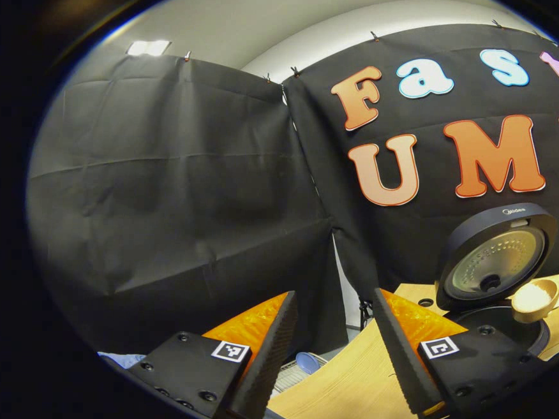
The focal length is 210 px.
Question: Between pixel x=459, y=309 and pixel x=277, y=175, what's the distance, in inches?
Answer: About 34.3 in apart.

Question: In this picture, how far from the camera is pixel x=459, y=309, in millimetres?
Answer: It's roughly 242 mm from the lens.

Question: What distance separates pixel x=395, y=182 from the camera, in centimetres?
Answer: Maybe 74.6 cm.

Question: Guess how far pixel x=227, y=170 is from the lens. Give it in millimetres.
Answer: Estimated at 736 mm.

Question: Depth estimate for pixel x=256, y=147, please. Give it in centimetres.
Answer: About 86.0 cm.

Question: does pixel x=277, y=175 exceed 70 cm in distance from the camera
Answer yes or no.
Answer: yes

